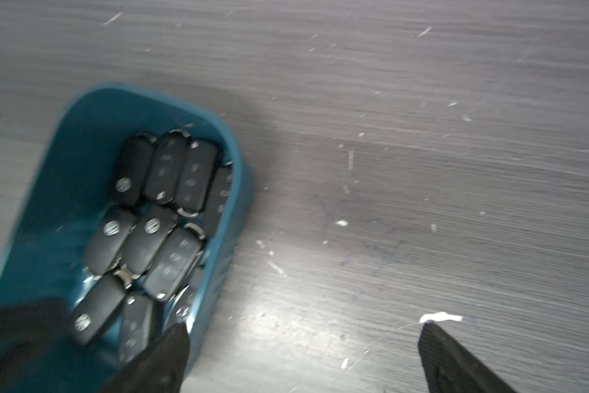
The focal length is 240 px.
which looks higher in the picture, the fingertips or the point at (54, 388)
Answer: the fingertips
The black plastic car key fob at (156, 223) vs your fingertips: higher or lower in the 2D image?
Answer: higher
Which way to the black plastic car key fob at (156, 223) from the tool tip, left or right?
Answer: left
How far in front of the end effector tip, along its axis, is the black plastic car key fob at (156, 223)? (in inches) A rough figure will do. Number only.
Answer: 5
